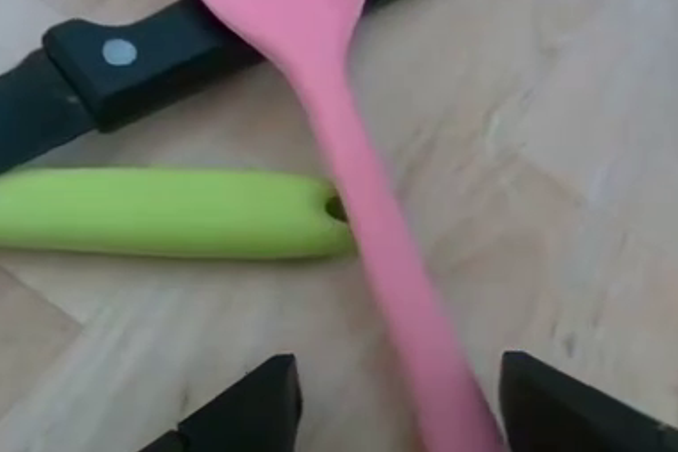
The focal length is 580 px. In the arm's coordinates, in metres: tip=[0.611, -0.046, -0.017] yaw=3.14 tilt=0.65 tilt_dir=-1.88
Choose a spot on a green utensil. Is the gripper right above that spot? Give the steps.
Green utensil: at (121, 214)
Where the gripper would land: (390, 372)
Error right in the image ≈ -0.046 m
Error up in the image ≈ 0.017 m
Image right, in the arm's axes = (cos(yaw), sin(yaw)) = (cos(3.14), sin(3.14)) = (-1.000, 0.002)
Image up, in the arm's axes = (-sin(yaw), cos(yaw)) = (-0.002, -1.000)
Move = error right × image right + error up × image up = -0.046 × (-1.000, 0.002) + 0.017 × (-0.002, -1.000) = (0.046, -0.017) m
Target = tip + move = (0.611, -0.046) + (0.046, -0.017) = (0.657, -0.063) m
Distance to move = √(0.046² + (-0.017)²) = 0.049 m
Lined up (within 0.02 m)? 0.049 ≥ 0.02, so no
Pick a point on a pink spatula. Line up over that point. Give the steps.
Pink spatula: at (369, 214)
Where the gripper would land: (390, 372)
Error right in the image ≈ -0.011 m
Error up in the image ≈ 0.021 m
Image right, in the arm's axes = (cos(yaw), sin(yaw)) = (cos(3.14), sin(3.14)) = (-1.000, 0.002)
Image up, in the arm's axes = (-sin(yaw), cos(yaw)) = (-0.002, -1.000)
Move = error right × image right + error up × image up = -0.011 × (-1.000, 0.002) + 0.021 × (-0.002, -1.000) = (0.011, -0.021) m
Target = tip + move = (0.611, -0.046) + (0.011, -0.021) = (0.622, -0.067) m
Distance to move = √(0.011² + (-0.021)²) = 0.024 m
Lined up already (within 0.02 m)? 0.024 ≥ 0.02, so no
